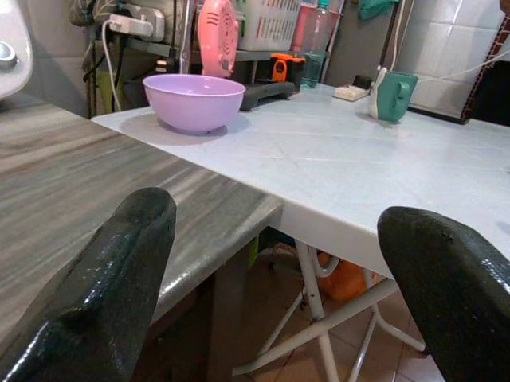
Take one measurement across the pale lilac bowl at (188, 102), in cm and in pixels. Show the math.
True size ~ 12.6 cm
Opposite edges: (147, 97), (238, 108)
Size in pixels = sqrt((238 - 147)**2 + (108 - 97)**2) = 92 px
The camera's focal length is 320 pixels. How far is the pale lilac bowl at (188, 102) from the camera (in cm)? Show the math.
Distance from the camera = focal length * true size / size in pixels = 320 * 12.6 / 92 = 43.8 cm
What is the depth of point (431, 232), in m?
0.077
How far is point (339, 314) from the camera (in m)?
0.608
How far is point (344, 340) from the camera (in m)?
0.973
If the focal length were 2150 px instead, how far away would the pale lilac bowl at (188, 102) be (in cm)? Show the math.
Distance from the camera = focal length * true size / size in pixels = 2150 * 12.6 / 92 = 294.5 cm
